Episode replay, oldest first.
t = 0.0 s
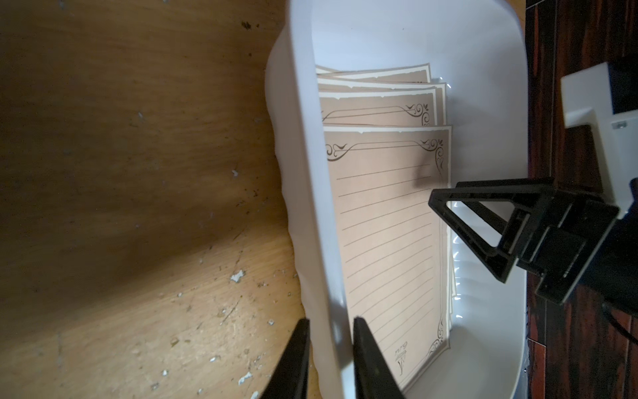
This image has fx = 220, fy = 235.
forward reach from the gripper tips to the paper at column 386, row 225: 10.0 cm.
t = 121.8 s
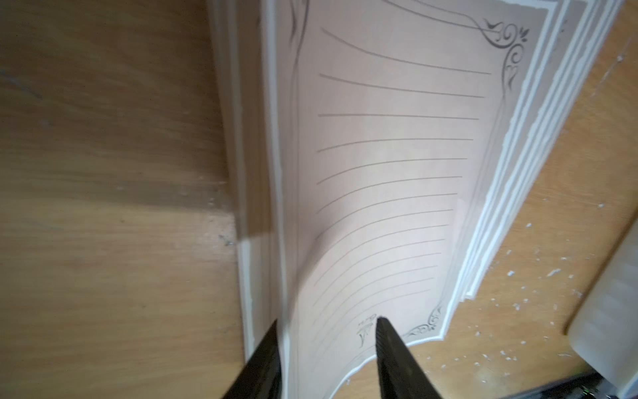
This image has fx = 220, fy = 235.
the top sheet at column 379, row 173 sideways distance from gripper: Right: 3.0 cm.
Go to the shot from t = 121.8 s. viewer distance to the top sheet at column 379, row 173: 12.7 cm.
